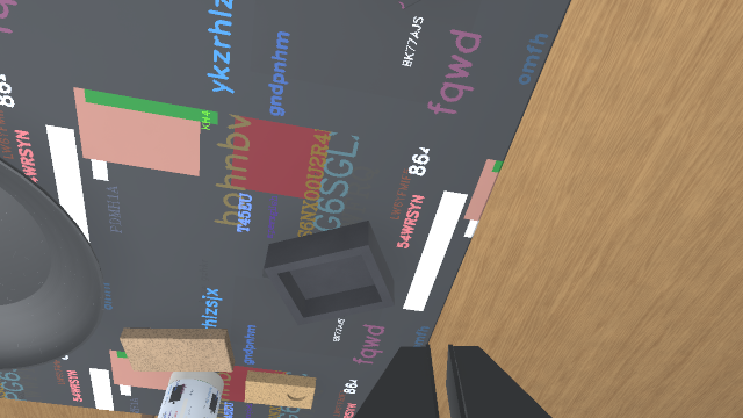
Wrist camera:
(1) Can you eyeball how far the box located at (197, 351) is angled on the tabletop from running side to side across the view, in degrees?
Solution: 0
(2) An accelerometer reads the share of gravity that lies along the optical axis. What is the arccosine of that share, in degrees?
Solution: 39
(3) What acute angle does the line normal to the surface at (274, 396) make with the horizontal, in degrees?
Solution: 90
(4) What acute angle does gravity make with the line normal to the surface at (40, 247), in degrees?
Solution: 0
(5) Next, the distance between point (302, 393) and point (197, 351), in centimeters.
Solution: 11.8
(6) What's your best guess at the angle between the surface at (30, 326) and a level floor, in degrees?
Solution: 24
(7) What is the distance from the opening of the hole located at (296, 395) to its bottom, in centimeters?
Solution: 0.3
